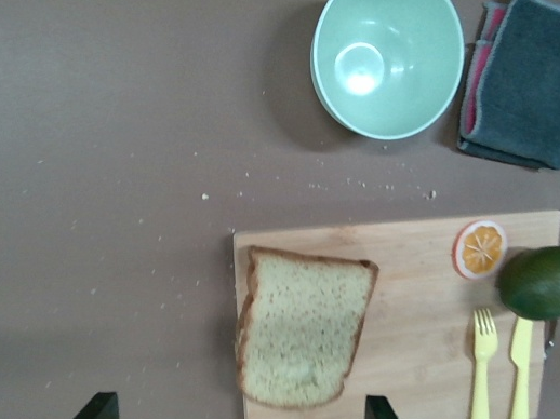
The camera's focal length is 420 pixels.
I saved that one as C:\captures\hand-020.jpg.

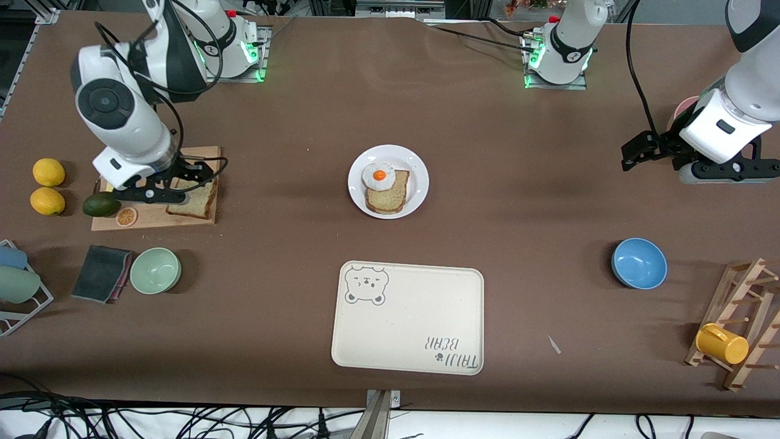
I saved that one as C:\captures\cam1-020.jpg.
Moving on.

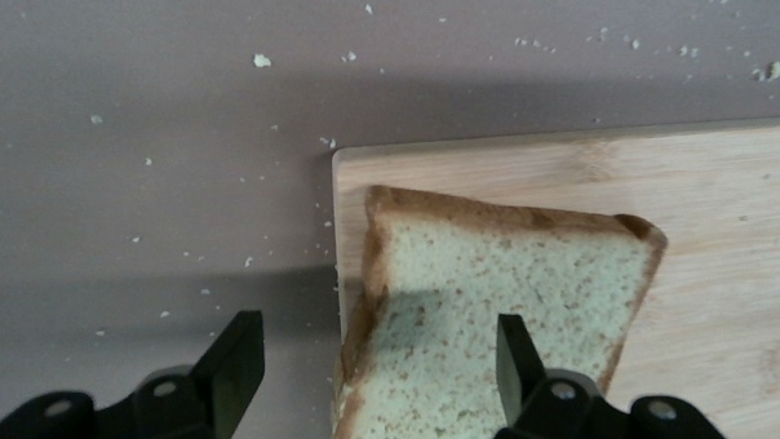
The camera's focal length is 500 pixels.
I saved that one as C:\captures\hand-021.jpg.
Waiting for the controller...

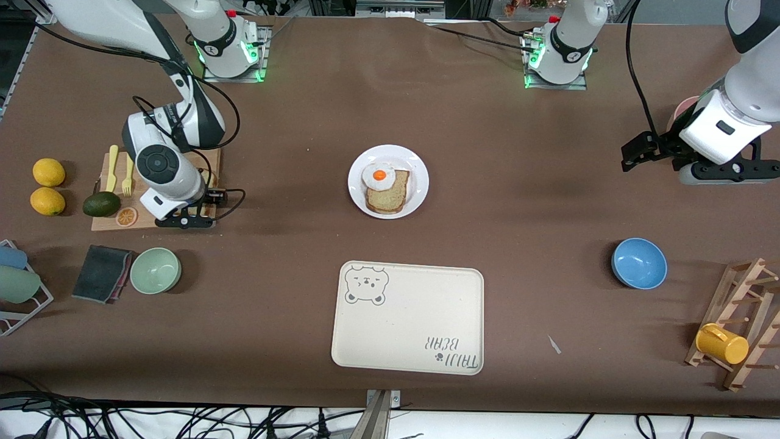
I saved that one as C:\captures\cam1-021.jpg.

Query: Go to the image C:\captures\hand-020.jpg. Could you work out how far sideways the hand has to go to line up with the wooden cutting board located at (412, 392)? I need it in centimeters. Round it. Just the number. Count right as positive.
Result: +16
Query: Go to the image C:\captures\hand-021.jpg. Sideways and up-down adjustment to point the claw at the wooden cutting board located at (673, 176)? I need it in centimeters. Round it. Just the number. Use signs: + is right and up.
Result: [+12, +4]
